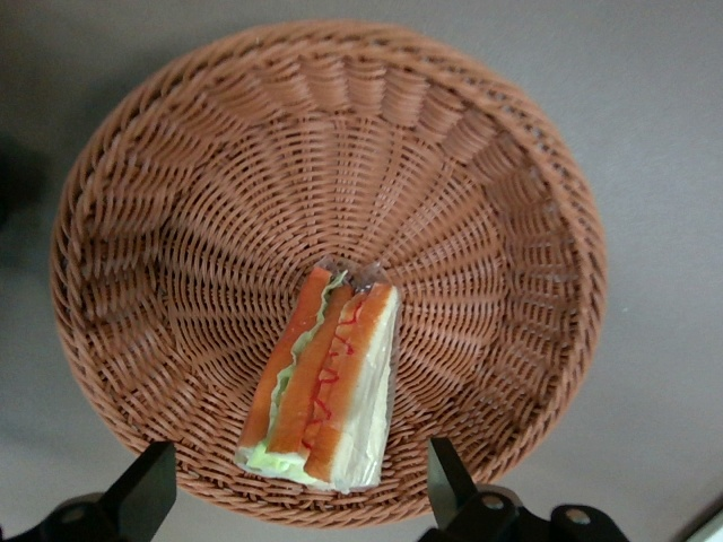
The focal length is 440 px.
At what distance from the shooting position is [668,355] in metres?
0.308

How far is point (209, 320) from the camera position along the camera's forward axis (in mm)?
265

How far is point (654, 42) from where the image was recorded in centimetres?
23.7

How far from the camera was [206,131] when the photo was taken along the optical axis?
0.220 meters

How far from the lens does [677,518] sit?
1.190 ft

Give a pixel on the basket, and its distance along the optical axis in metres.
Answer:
(225, 192), 0.243 metres

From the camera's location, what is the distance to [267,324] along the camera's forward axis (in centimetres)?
26.8

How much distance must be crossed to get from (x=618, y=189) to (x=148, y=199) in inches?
10.71

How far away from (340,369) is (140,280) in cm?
13.9

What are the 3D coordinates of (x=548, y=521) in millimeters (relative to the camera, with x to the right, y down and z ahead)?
(46, 61, 108)

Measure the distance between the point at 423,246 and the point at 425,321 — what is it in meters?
0.048

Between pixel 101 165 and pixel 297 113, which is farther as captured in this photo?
pixel 297 113

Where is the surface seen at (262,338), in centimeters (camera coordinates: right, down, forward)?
(-6.3, 3.8, 27.0)

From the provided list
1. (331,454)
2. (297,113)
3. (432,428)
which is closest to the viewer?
(331,454)

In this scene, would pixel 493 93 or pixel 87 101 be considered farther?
pixel 87 101

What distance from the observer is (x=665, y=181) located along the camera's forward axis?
0.264 metres

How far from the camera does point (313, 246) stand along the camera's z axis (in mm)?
256

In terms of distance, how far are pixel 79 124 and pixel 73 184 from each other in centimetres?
6.0
